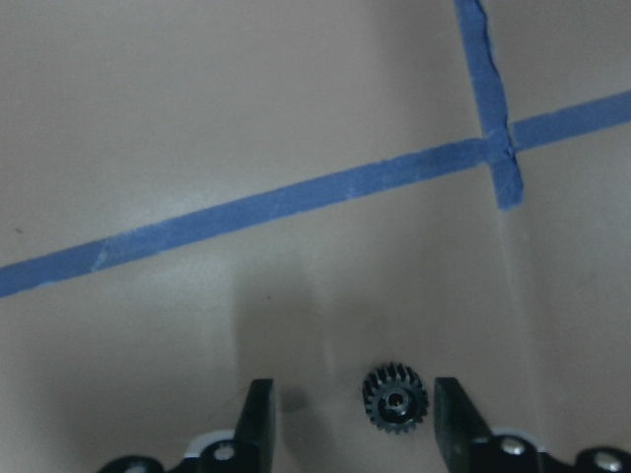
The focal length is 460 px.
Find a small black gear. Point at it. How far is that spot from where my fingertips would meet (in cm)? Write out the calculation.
Where the fingertips would meet: at (353, 402), depth ~ 16.0 cm
Small black gear: at (395, 394), depth ~ 15.9 cm
Ahead = object depth - fingertip depth = 15.9 - 16.0 = -0.1 cm
Right of the fingertips ~ 1.5 cm
Down from the fingertips ~ -0.3 cm
Straight-line distance = sqrt(ahead**2 + right**2 + down**2) = sqrt((-0.1)**2 + 1.5**2 + (-0.3)**2) = 1.5 cm
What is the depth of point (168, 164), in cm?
15.2
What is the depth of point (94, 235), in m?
0.15
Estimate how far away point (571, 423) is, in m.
0.17
